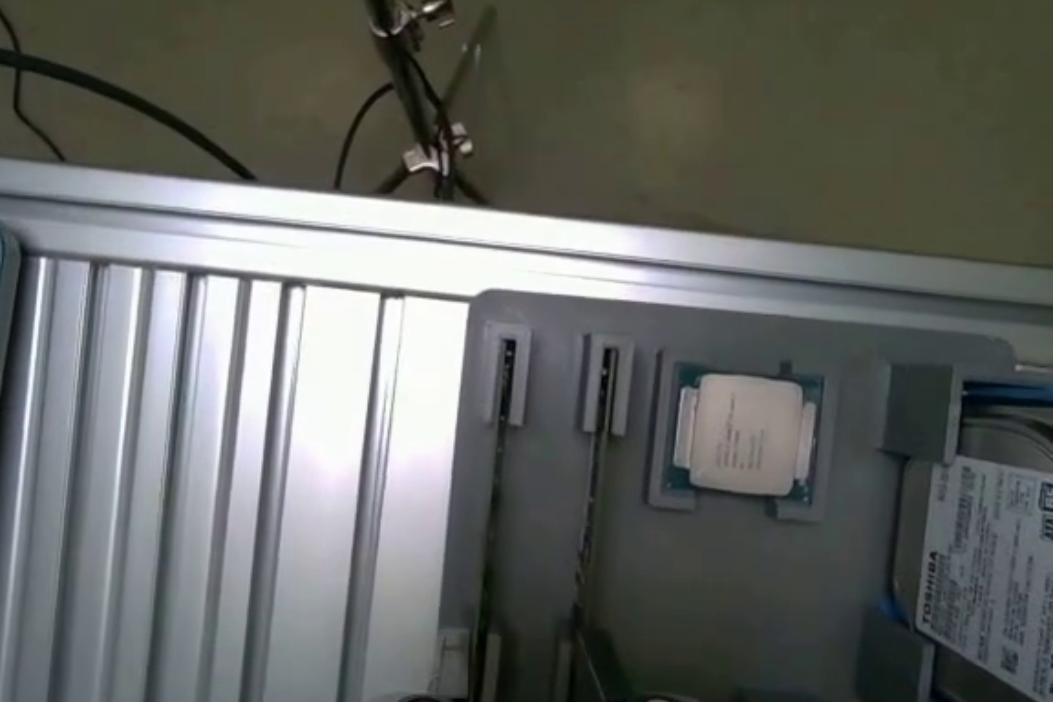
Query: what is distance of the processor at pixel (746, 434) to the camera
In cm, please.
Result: 26.0 centimetres.
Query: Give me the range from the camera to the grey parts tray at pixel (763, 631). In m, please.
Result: About 0.274 metres.
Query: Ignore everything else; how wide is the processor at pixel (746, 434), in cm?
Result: About 5.1 centimetres.
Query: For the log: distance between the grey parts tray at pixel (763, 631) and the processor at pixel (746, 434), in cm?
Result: ~7.9 centimetres
